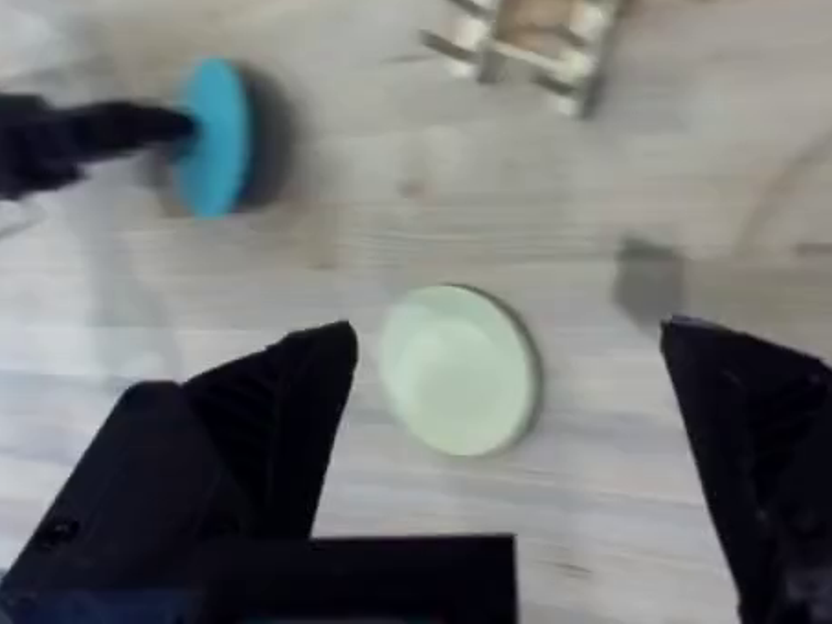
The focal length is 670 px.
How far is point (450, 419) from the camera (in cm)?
45.8
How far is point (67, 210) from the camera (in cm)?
59.9
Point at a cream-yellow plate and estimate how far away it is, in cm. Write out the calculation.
Position in the image: (456, 367)
Endpoints: (460, 285), (460, 456)
Size in pixels = 456 − 285 = 171 px
True size ≈ 11.7 cm
Distance = focal length × true size ÷ size in pixels = 670 × 11.7 ÷ 171 = 45.8 cm
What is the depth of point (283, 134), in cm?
49.0
